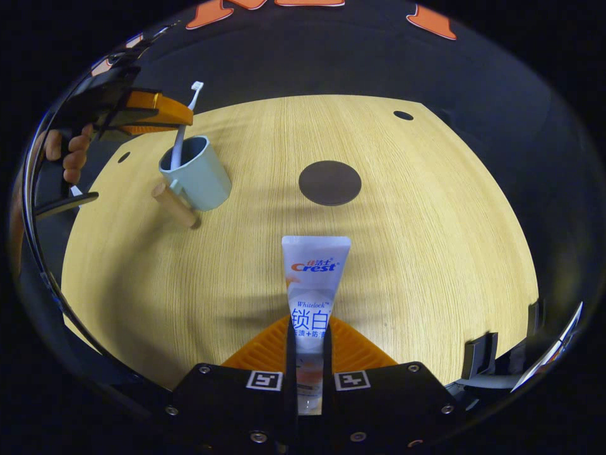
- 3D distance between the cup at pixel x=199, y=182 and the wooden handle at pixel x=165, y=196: 5 centimeters.
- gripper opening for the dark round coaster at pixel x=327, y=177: 10 centimeters.
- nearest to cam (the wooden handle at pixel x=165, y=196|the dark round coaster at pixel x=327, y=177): The wooden handle.
